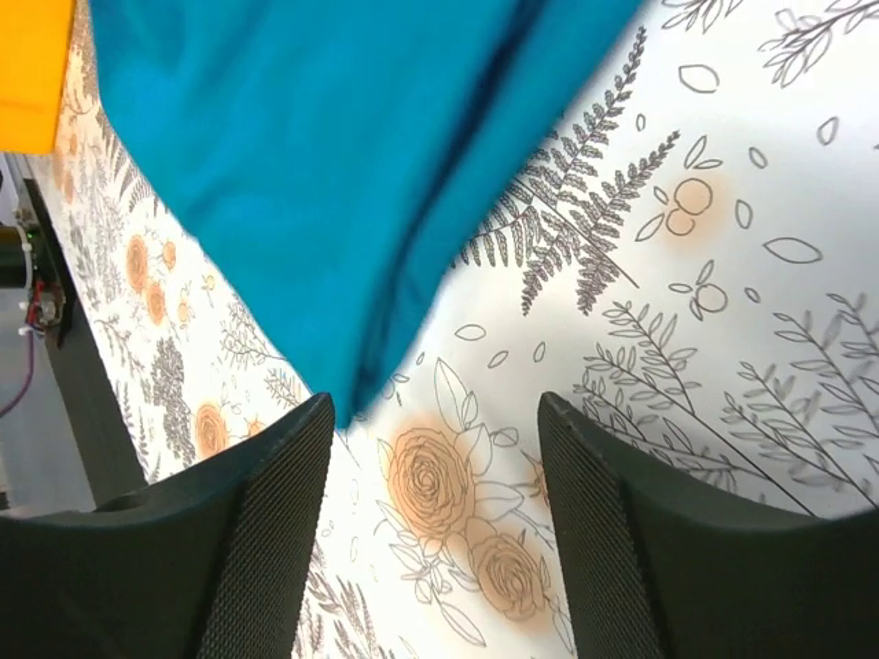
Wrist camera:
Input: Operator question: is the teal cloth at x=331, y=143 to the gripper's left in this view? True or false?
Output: true
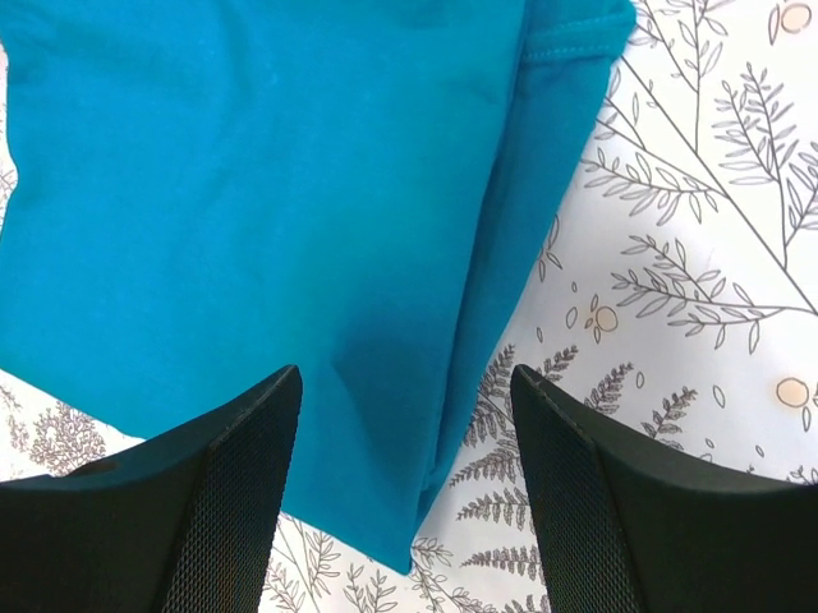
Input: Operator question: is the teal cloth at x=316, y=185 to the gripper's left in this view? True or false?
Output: true
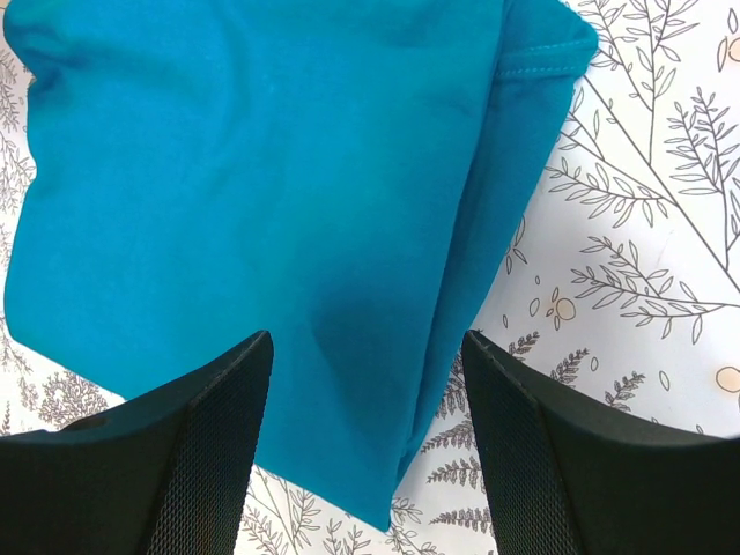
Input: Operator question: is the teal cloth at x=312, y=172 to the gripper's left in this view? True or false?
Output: true
